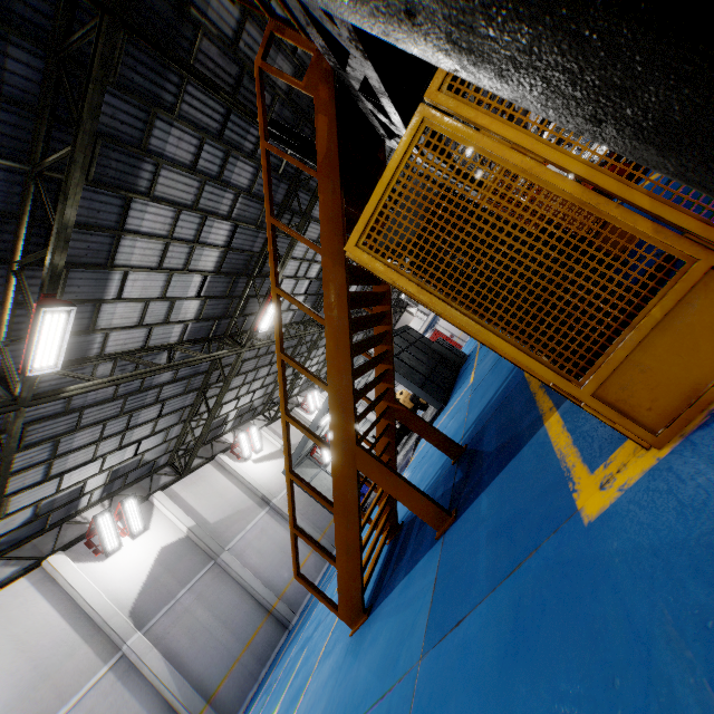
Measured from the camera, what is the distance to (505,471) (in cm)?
397

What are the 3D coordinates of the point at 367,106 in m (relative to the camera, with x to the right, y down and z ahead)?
(0.14, -3.35, 4.77)

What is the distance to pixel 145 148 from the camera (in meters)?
7.86

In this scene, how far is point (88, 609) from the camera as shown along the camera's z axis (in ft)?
37.2

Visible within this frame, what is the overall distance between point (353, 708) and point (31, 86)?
387 inches

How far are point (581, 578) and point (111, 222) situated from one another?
1030 cm

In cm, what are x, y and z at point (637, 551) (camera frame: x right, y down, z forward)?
(135, 94, 172)

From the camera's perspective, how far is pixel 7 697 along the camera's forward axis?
9227 mm

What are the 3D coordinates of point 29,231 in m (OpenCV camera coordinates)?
(-6.29, -2.41, 6.86)

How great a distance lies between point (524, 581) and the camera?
7.80 feet

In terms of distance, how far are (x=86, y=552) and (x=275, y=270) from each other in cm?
1421

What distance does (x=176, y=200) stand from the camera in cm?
934

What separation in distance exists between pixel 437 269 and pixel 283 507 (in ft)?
60.9

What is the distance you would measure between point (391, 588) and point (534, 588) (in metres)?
3.48

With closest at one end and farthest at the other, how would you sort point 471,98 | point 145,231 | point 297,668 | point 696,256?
point 696,256 < point 297,668 < point 145,231 < point 471,98

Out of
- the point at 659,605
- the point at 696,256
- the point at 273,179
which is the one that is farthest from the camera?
the point at 273,179

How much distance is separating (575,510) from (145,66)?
32.5 feet

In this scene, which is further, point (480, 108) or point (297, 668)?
point (297, 668)

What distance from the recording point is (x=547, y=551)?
2.37 m

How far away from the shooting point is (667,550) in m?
1.58

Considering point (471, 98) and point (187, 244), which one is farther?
point (471, 98)

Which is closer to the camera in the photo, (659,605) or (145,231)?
(659,605)

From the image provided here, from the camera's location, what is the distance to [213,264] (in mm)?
11977
